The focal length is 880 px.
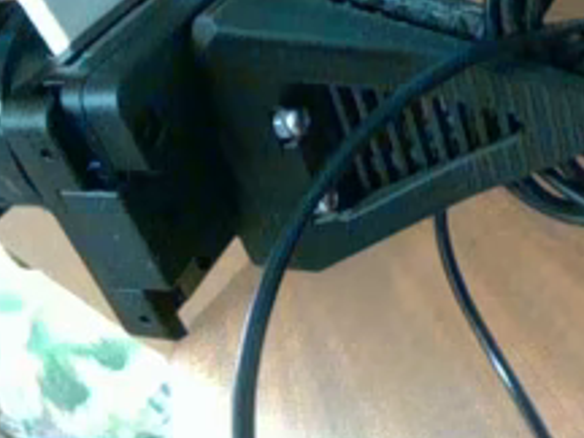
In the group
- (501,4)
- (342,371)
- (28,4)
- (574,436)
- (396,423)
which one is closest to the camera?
(501,4)

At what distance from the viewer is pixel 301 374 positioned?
29.77 inches

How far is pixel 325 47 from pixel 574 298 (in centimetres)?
39.6

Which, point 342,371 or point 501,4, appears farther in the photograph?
point 342,371

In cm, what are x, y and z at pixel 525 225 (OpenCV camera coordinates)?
(16.8, 0.5, 61.8)

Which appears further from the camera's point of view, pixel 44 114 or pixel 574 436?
pixel 574 436

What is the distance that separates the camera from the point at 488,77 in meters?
0.163

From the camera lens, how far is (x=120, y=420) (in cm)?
275.5

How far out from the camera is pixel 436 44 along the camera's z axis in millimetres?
167

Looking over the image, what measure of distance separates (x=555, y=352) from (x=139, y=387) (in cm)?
235.7

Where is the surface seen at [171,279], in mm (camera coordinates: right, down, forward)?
(-24, 12, 191)

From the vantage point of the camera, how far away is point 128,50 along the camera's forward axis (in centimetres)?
17.5

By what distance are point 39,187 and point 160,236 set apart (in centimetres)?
2.7

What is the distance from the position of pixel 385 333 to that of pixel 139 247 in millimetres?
516

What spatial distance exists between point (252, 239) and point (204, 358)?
77.8 centimetres

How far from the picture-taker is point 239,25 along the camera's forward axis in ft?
0.571

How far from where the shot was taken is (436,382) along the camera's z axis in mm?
583

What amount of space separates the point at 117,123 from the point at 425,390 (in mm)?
456

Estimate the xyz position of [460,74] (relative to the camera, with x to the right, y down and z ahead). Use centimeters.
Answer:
(3.3, -2.8, 16.6)

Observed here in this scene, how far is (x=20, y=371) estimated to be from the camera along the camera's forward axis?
106.23 inches

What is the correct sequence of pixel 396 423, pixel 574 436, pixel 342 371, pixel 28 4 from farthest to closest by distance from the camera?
pixel 342 371
pixel 396 423
pixel 574 436
pixel 28 4

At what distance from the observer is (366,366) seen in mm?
675
